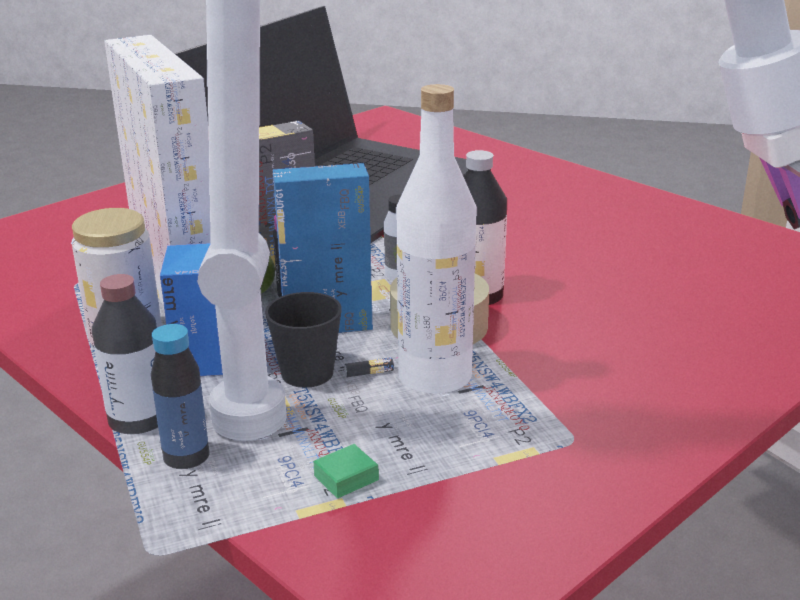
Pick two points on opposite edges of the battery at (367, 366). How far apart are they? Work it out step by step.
Actual size ~ 5.0 cm
Edges: (345, 370), (393, 363)
Apparent size = sqrt((393 - 345)**2 + (370 - 363)**2) = 49 px
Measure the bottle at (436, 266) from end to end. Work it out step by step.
Actual size ~ 30.5 cm
Edges: (436, 84), (436, 392)
Apparent size = 392 - 84 = 308 px
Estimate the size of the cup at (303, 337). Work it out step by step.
Actual size ~ 10.0 cm
Edges: (303, 292), (303, 387)
Apparent size = 387 - 292 = 95 px
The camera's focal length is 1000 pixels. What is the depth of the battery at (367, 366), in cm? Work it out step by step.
Depth = focal length * actual size / apparent size = 1000 * 5.0 / 49 = 102.0 cm
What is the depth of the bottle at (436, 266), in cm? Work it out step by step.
Depth = focal length * actual size / apparent size = 1000 * 30.5 / 308 = 99.0 cm
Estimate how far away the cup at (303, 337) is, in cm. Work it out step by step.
Depth = focal length * actual size / apparent size = 1000 * 10.0 / 95 = 105.3 cm
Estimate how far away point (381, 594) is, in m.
0.77
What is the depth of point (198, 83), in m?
1.00
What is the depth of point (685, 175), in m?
3.60
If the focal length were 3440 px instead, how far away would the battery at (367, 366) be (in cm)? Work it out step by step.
Depth = focal length * actual size / apparent size = 3440 * 5.0 / 49 = 351.0 cm
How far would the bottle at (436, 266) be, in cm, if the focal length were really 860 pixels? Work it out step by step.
Depth = focal length * actual size / apparent size = 860 * 30.5 / 308 = 85.2 cm
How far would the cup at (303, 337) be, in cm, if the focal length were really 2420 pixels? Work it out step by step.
Depth = focal length * actual size / apparent size = 2420 * 10.0 / 95 = 254.7 cm
